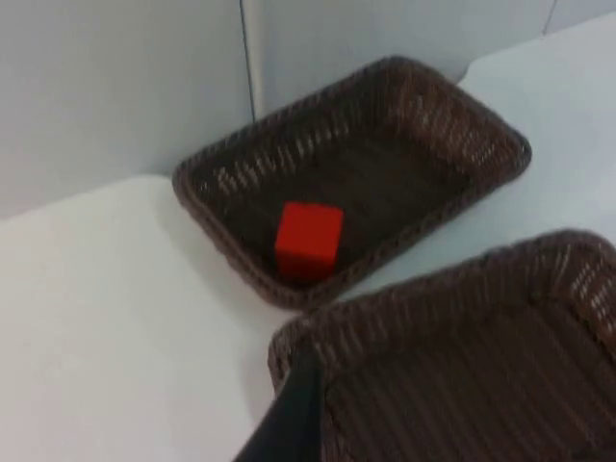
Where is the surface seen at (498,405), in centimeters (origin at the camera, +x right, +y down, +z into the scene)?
(14.2, 12.4, 45.2)

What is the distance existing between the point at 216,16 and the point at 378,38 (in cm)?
18.9

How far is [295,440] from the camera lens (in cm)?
8.3

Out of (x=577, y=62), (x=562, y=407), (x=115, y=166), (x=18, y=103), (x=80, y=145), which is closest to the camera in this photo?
(x=562, y=407)

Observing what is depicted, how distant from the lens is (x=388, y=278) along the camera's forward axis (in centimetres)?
53.7

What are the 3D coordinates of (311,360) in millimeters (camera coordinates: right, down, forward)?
(0, 90, 450)

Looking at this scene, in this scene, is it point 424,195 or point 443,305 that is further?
point 424,195

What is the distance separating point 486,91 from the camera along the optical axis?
0.69 meters

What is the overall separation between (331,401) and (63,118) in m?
0.33

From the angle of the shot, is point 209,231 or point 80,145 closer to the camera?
point 209,231

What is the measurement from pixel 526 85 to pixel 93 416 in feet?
1.90

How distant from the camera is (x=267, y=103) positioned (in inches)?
24.28

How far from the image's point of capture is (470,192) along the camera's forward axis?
50.8cm

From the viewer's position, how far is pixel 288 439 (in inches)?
3.28

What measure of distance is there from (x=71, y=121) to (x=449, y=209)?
338 mm

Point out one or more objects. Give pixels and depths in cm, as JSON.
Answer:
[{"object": "red cube", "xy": [308, 239], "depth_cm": 47.9}]

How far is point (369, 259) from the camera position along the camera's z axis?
466 mm

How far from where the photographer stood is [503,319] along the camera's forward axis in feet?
1.63
